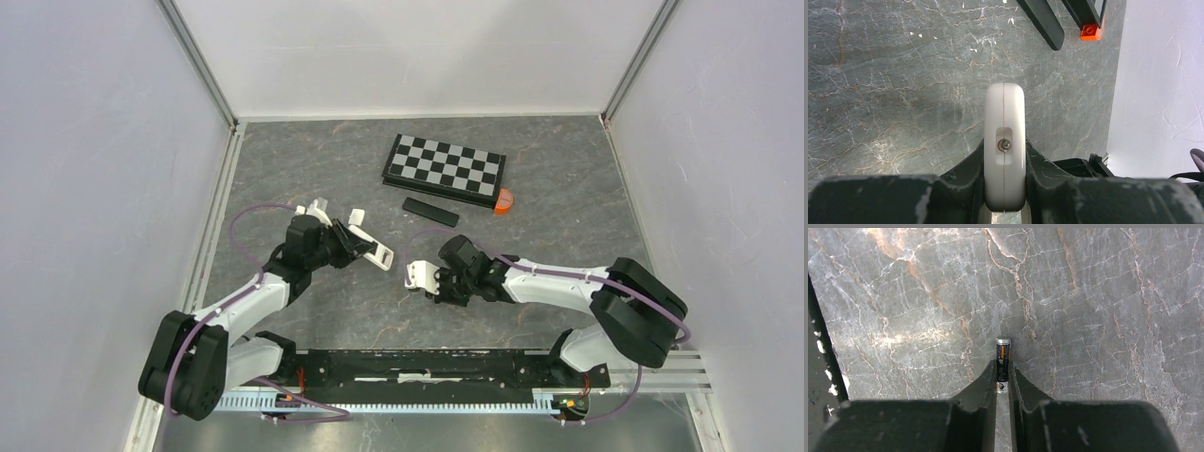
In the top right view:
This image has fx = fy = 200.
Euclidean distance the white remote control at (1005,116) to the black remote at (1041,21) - 24.2cm
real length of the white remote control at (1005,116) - 5.4cm
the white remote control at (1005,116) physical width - 1.7cm
